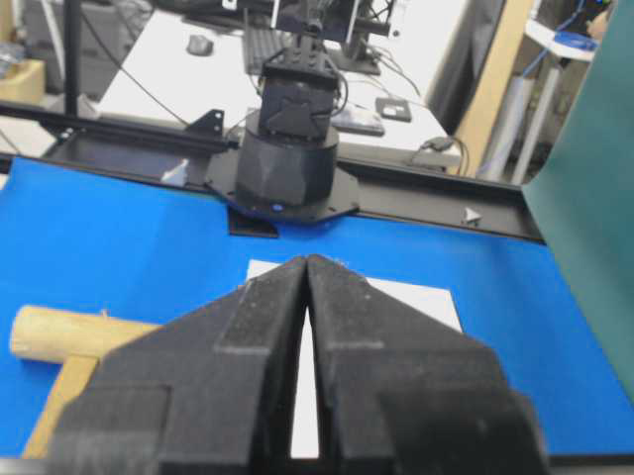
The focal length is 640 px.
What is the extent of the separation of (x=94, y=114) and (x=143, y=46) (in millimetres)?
479

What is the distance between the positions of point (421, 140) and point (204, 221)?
69.5 cm

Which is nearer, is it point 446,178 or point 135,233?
point 135,233

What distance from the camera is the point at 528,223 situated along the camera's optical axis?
0.908 metres

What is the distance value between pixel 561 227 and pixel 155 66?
878 millimetres

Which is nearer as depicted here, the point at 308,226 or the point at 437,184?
the point at 308,226

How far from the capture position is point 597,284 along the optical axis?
0.702 meters

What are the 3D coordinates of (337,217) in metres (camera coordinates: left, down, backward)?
(-0.030, -0.037, -0.803)

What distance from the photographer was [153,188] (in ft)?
2.592

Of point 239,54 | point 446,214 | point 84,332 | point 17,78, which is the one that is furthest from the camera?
point 17,78

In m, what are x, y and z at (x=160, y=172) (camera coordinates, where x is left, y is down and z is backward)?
(0.199, -0.097, -0.842)

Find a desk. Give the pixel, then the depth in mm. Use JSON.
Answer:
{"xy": [179, 69], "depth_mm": 1320}

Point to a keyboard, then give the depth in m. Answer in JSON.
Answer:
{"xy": [260, 45], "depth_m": 1.517}

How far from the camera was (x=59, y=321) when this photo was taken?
49.9cm

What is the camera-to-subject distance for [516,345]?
0.639 m

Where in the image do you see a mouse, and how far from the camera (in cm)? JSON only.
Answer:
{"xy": [200, 42], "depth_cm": 144.5}

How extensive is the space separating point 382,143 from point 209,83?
14.37 inches

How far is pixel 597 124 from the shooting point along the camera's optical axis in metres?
0.733

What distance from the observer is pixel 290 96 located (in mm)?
687

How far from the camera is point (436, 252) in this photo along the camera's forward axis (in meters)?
0.774
